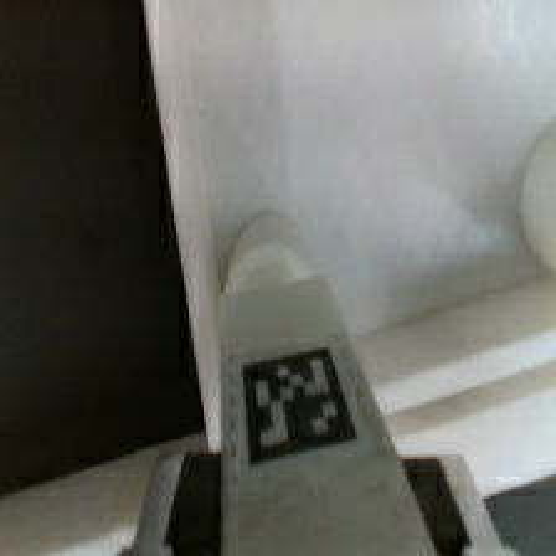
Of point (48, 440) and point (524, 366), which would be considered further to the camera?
point (48, 440)

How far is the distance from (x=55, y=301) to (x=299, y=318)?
4.30 inches

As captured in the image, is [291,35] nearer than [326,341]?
No

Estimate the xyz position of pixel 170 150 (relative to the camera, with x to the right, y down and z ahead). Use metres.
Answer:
(-0.033, -0.020, 0.115)

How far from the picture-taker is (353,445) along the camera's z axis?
0.219 feet

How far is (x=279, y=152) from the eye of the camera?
0.471ft

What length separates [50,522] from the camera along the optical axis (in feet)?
0.458

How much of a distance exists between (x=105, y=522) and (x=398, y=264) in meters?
0.120

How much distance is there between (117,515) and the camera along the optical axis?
5.39 inches

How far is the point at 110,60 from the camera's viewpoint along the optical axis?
137 mm

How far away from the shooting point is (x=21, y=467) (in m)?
0.162

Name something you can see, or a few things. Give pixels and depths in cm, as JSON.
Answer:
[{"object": "leg", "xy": [299, 373], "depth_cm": 7.8}]

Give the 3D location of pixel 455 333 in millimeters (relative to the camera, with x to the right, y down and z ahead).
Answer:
(66, 13, 149)

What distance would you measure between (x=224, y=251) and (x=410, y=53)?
79 mm

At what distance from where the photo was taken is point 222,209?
0.477 ft

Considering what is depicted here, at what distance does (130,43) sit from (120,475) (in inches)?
3.50

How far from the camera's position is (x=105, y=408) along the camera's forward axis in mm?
160

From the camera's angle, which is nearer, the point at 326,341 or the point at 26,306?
the point at 326,341
